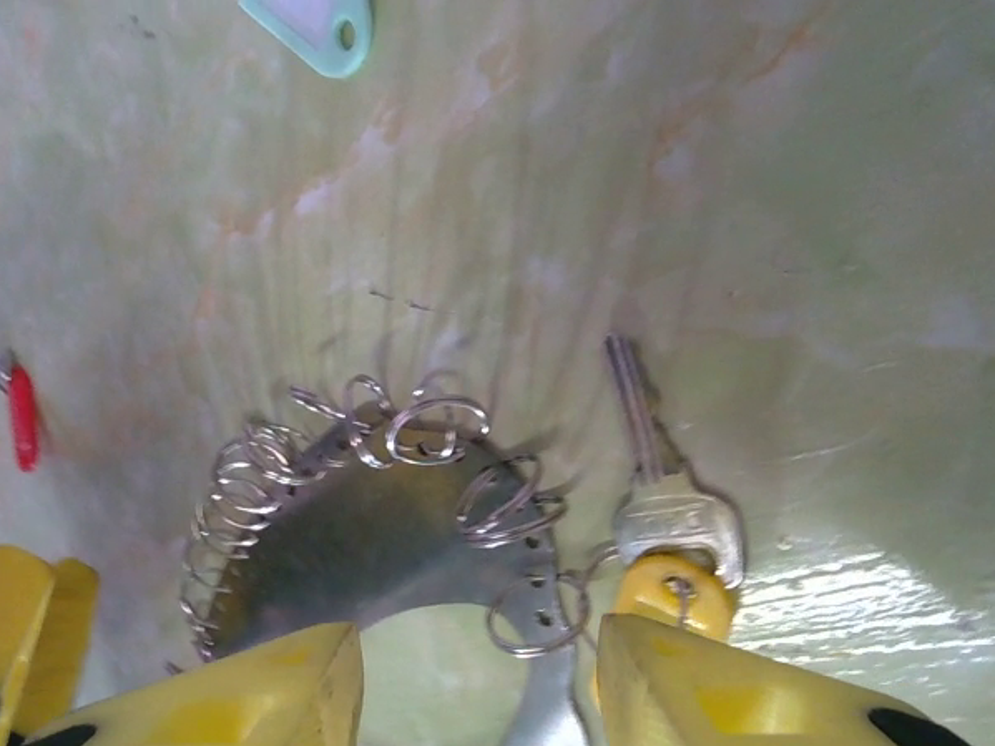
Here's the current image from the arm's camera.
Query: Judged from the camera's view, is the sentence 'the red key at <19, 414> is not on the gripper's right' false or true?
Result: true
Query: If a robot mixed up left and right and fetched what it thought was the left one of the red key at <19, 414> and the yellow tag at <671, 588> in this image, which would it bring, the yellow tag at <671, 588> or the red key at <19, 414>?
Result: the yellow tag
Query: Turn the image a quarter turn counterclockwise. Which of the red key at <19, 414> or the yellow tag at <671, 588> would then be further right?
Result: the yellow tag
